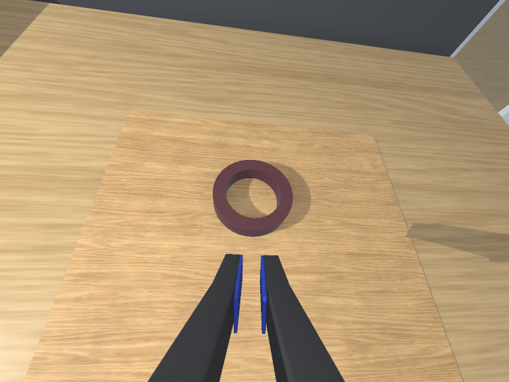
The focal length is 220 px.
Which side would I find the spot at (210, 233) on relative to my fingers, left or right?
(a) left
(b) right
a
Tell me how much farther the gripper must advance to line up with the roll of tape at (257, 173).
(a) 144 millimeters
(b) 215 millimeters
b
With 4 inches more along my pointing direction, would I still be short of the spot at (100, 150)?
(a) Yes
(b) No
a
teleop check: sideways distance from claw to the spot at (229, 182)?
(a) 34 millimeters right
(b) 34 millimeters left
b
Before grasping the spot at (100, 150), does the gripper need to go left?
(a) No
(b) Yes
b
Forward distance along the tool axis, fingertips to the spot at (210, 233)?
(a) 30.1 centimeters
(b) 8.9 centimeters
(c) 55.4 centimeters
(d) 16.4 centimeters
d
